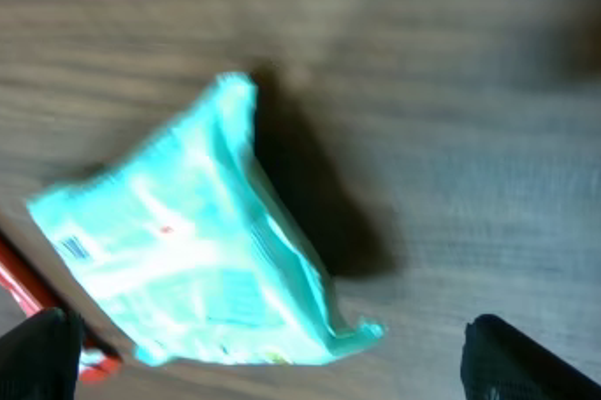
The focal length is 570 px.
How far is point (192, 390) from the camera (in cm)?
25.2
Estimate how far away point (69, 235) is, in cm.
18.9
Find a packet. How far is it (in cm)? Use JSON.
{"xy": [183, 248], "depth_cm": 16.1}
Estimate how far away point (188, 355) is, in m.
0.19
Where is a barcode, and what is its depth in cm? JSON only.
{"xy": [71, 242], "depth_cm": 19.2}
